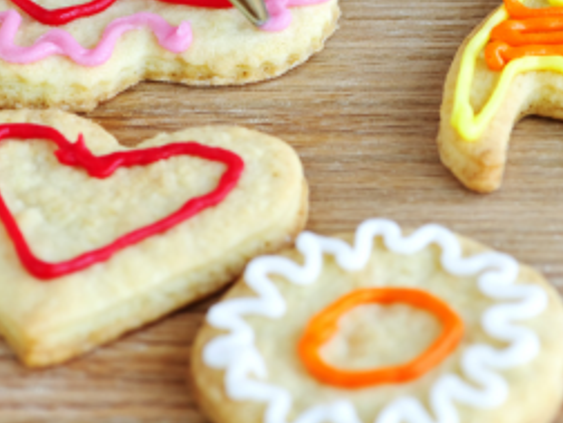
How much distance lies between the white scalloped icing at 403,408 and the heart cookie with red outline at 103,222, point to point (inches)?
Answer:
2.4
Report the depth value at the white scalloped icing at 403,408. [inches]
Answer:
11.2
